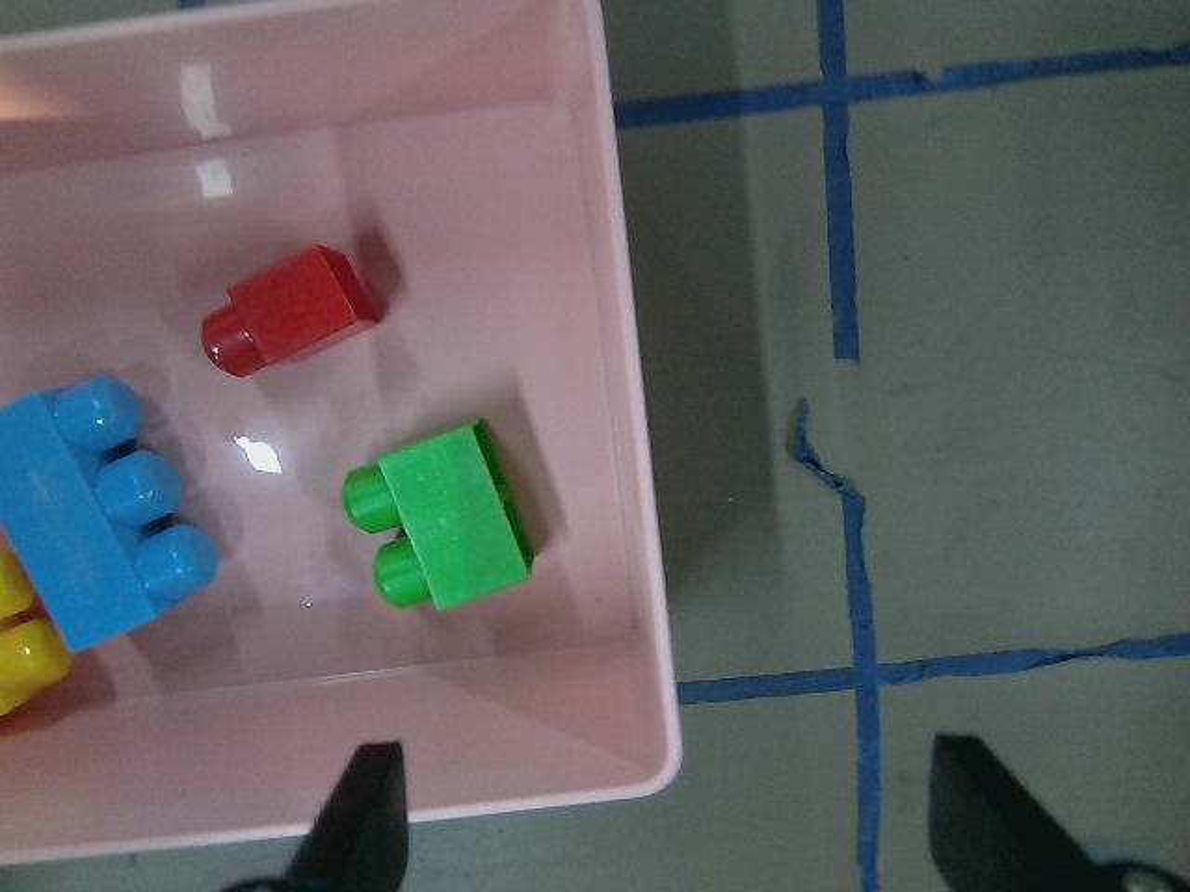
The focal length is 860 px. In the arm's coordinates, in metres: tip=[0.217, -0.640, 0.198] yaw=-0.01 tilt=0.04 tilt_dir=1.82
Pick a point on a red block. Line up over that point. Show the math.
Red block: pixel (300, 305)
Where the gripper would land: (643, 615)
Error right in the image ≈ -0.119 m
Error up in the image ≈ 0.100 m
Image right, in the arm's axes = (cos(yaw), sin(yaw)) = (cos(-0.01), sin(-0.01)) = (1.000, -0.010)
Image up, in the arm's axes = (-sin(yaw), cos(yaw)) = (0.010, 1.000)
Move = error right × image right + error up × image up = -0.119 × (1.000, -0.010) + 0.100 × (0.010, 1.000) = (-0.118, 0.101) m
Goal = tip + move = (0.217, -0.640) + (-0.118, 0.101) = (0.099, -0.539) m
Length of the move = √((-0.118)² + 0.101²) = 0.155 m
Already lined up (within 0.02 m)? 0.155 ≥ 0.02, so no
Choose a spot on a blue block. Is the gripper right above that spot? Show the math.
Blue block: pixel (84, 502)
Where the gripper would land: (643, 615)
Error right in the image ≈ -0.205 m
Error up in the image ≈ 0.030 m
Image right, in the arm's axes = (cos(yaw), sin(yaw)) = (cos(-0.01), sin(-0.01)) = (1.000, -0.010)
Image up, in the arm's axes = (-sin(yaw), cos(yaw)) = (0.010, 1.000)
Move = error right × image right + error up × image up = -0.205 × (1.000, -0.010) + 0.030 × (0.010, 1.000) = (-0.205, 0.032) m
Goal = tip + move = (0.217, -0.640) + (-0.205, 0.032) = (0.012, -0.608) m
Length of the move = √((-0.205)² + 0.032²) = 0.207 m
Lined up (within 0.02 m)? 0.207 ≥ 0.02, so no
